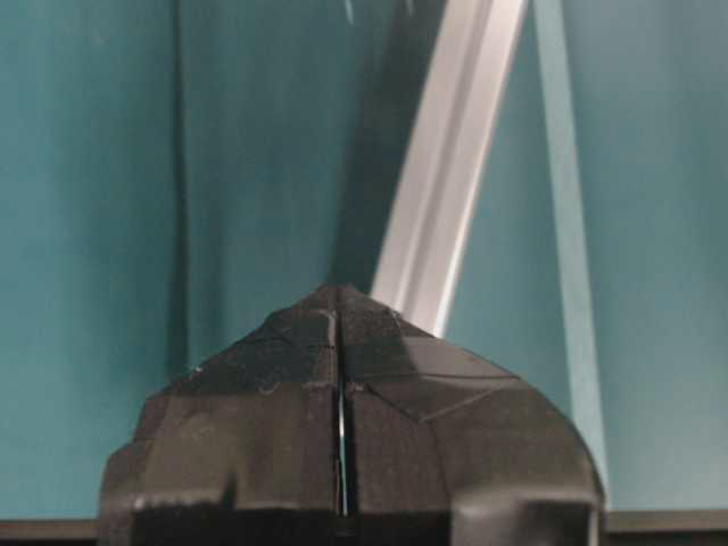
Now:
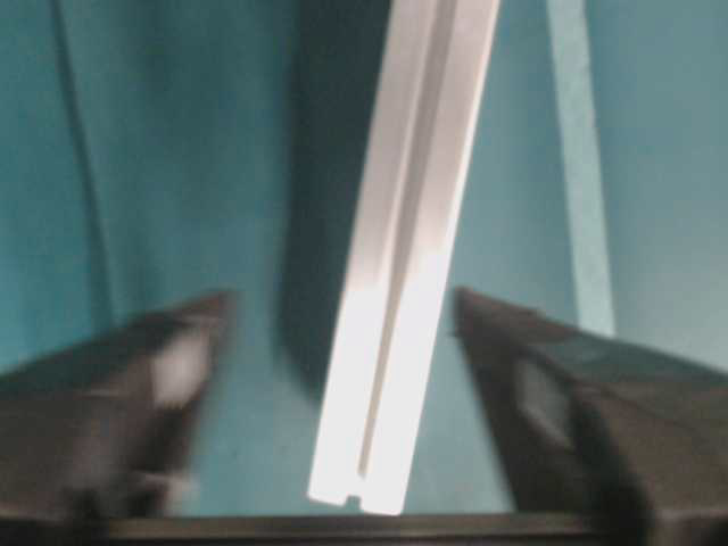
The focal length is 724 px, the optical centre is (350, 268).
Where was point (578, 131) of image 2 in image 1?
[568, 177]
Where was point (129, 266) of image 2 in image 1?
[208, 267]
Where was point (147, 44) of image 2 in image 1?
[242, 100]
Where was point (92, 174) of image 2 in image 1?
[188, 194]
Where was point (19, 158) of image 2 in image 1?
[133, 179]
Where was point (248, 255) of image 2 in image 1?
[303, 262]
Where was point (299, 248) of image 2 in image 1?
[345, 259]
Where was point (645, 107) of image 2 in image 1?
[620, 162]
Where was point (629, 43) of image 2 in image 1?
[608, 114]
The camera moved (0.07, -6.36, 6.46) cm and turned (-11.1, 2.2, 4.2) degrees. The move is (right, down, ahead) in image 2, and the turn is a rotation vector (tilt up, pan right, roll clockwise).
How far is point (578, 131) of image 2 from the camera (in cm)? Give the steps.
Match in image 1: (568, 177)
Lens distortion: small
Corrected for the turn = (568, 177) rotated by (11.1, -2.2, -4.2) degrees = (535, 15)
Parallax in y = 15 - 131 = -116 px
Pixels from centre = 15 - 268 = -253 px
Depth = (focal length × move down - pixels from centre × move ahead) / parallax = (724 × (-6.36) - (-253) × 6.46) / (-116) = (-4604.64 - (-1634.38)) / (-116) = -2970.26 / (-116) = 25.6 cm
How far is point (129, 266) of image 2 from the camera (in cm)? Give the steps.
Match in image 1: (208, 267)
Lens distortion: small
Corrected for the turn = (208, 267) rotated by (11.1, -2.2, -4.2) degrees = (171, 136)
Parallax in y = 136 - 266 = -130 px
Pixels from centre = 136 - 268 = -132 px
Depth = (focal length × move down - pixels from centre × move ahead) / parallax = (724 × (-6.36) - (-132) × 6.46) / (-130) = (-4604.64 - (-852.72)) / (-130) = -3751.92 / (-130) = 28.9 cm
